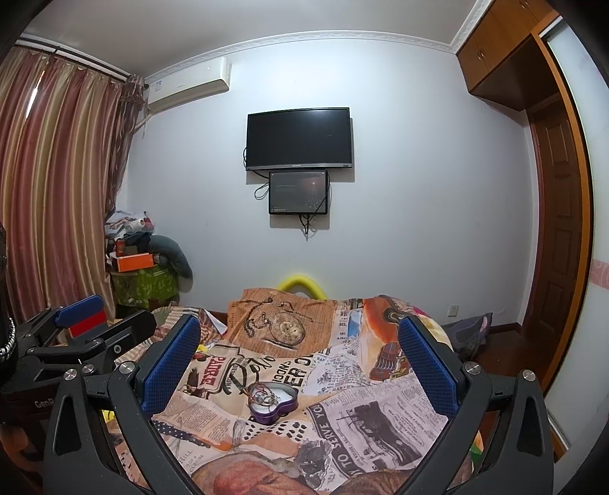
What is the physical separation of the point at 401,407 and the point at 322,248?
1305 millimetres

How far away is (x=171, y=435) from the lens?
281 mm

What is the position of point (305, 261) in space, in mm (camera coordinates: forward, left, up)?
(1663, -63, -66)

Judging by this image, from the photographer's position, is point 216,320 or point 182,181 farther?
point 182,181

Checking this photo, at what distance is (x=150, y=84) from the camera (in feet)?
5.24

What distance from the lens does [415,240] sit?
4.934 ft

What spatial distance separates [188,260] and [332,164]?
1.36 meters

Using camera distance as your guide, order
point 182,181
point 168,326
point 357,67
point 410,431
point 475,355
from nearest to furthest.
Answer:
point 410,431, point 168,326, point 475,355, point 357,67, point 182,181

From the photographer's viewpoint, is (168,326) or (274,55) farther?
(274,55)

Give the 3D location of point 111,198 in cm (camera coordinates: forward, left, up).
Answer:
(165.5, 173.2, 50.3)

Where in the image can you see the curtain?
[50, 190]

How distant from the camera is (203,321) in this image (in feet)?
3.67

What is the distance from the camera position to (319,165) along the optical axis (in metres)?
1.47

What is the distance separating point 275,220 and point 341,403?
139.7cm

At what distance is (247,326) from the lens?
773 mm

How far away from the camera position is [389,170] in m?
1.46

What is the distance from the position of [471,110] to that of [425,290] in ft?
5.03

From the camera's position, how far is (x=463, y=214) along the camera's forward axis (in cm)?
140.6
